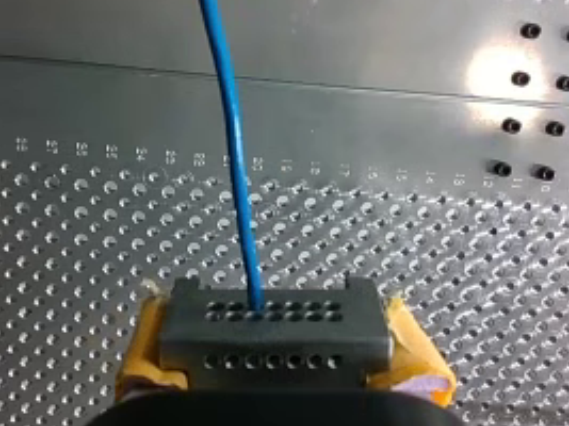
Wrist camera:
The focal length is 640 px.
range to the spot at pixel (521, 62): 0.428 m
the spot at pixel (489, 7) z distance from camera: 0.418 m
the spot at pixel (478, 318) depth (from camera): 0.479 m
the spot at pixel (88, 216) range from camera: 0.445 m
